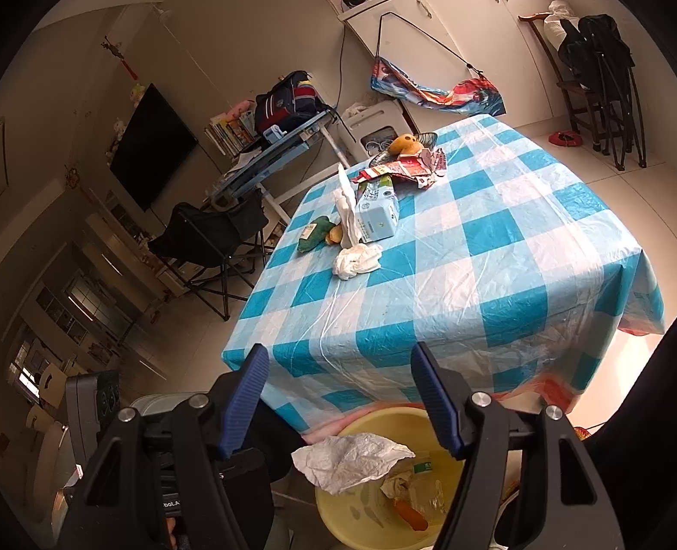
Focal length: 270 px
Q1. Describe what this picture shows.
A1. A tilted wide-angle view of a home interior shows a table with a blue and white checked cloth and some clutter on it, a yellow bin with rubbish below, chairs and a desk behind, and two dark gripper jaws in the foreground.

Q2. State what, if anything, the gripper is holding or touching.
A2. The gripper doesn't appear to be holding anything; its jaws are open above a bin with a crumpled white tissue between them.

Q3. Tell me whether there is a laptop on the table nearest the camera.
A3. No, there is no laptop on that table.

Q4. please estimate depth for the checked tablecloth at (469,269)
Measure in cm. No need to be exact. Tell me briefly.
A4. 21 cm, roughly.

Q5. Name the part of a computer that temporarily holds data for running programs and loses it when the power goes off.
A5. RAM

